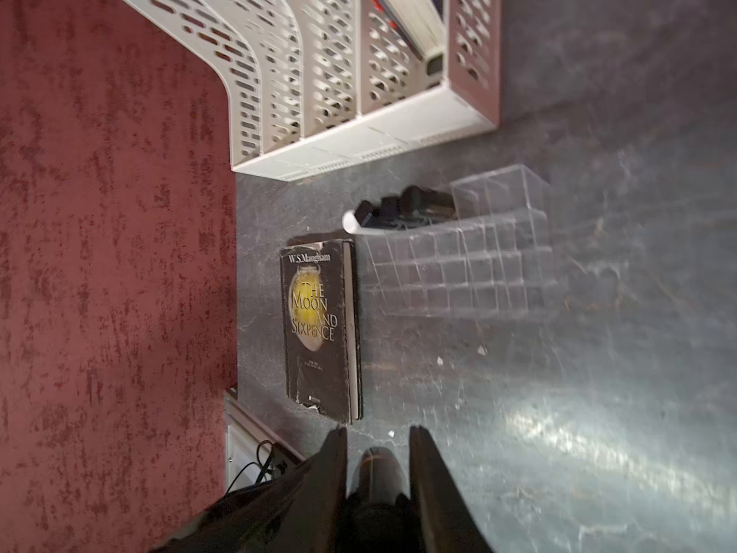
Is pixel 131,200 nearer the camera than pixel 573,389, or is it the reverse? pixel 573,389
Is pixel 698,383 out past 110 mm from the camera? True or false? true
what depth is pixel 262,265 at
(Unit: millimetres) around 554 mm
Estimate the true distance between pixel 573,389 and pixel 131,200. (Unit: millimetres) around 676 mm
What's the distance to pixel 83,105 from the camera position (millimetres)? around 485 mm
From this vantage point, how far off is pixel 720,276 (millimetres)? around 182 mm
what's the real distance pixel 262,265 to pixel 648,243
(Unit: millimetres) around 513 mm
